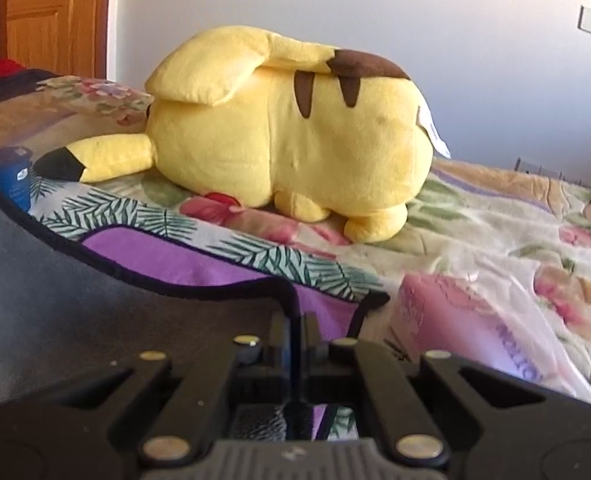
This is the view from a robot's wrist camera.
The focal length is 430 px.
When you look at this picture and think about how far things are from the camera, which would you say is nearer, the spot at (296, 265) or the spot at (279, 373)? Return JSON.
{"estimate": "spot at (279, 373)"}
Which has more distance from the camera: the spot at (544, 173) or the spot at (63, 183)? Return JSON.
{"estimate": "spot at (544, 173)"}
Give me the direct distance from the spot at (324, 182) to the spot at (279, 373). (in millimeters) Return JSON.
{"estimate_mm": 433}
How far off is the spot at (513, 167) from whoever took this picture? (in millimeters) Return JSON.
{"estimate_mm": 1391}
